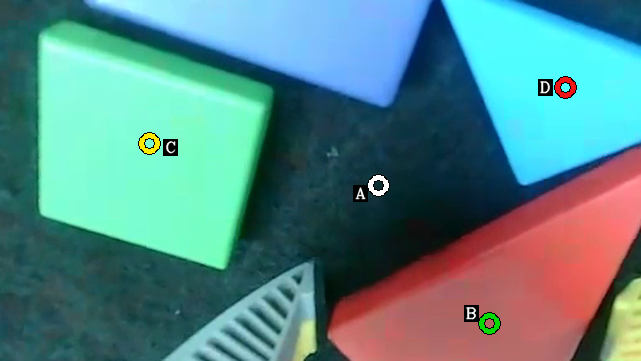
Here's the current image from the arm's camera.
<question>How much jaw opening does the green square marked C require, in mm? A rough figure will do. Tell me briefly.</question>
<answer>I'd say 35 millimeters.</answer>
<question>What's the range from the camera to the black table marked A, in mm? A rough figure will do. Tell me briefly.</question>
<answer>Roughly 107 millimeters.</answer>
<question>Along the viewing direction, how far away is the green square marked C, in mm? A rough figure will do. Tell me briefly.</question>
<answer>That's 92 millimeters.</answer>
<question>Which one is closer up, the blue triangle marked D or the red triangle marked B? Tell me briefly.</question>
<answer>Closer: the blue triangle</answer>
